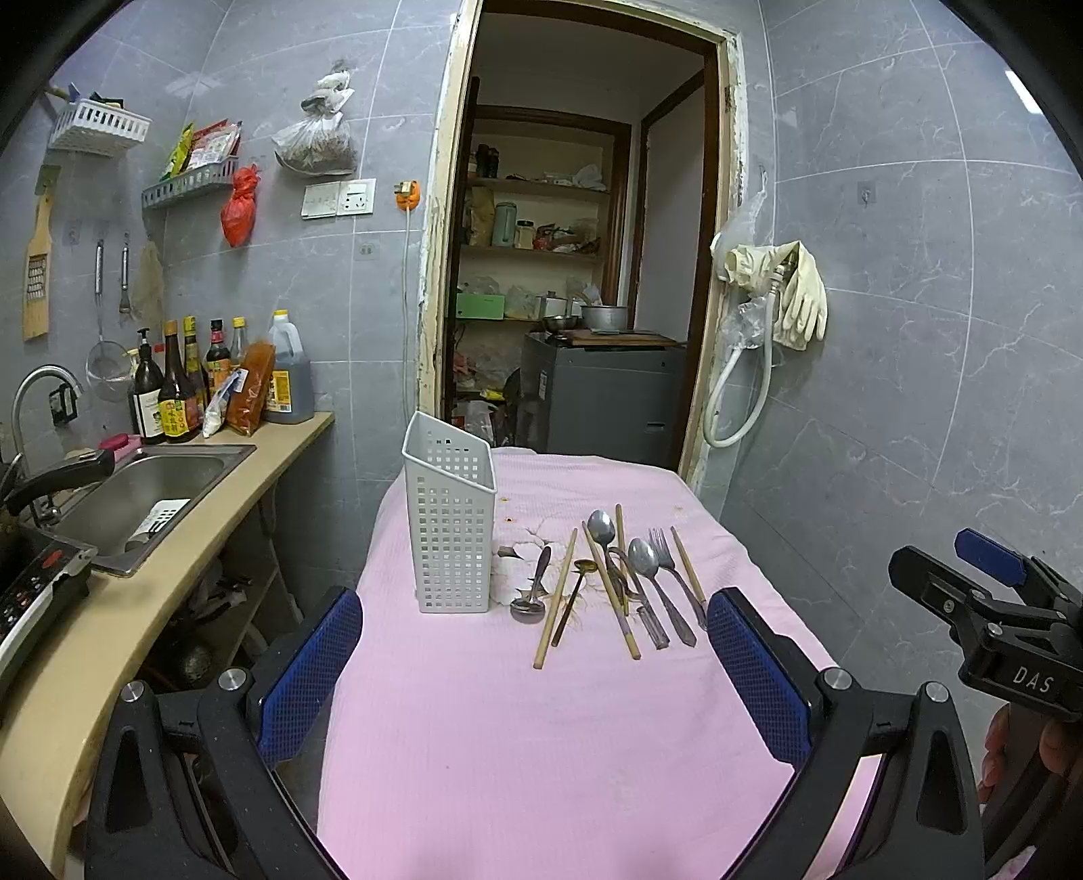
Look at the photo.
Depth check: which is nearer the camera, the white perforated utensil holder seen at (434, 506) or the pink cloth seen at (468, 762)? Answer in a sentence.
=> Measured from the camera, the closer of the white perforated utensil holder seen at (434, 506) and the pink cloth seen at (468, 762) is the pink cloth.
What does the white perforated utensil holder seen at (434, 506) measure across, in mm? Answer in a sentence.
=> To fit around the white perforated utensil holder seen at (434, 506), the fingers should spread 71 mm.
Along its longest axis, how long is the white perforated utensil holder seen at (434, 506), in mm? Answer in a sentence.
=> The longest visible dimension of the white perforated utensil holder seen at (434, 506) is 190 mm.
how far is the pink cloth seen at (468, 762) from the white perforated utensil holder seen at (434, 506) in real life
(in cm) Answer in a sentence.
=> Between the white perforated utensil holder seen at (434, 506) and the pink cloth seen at (468, 762), the distance is 20.3 cm.
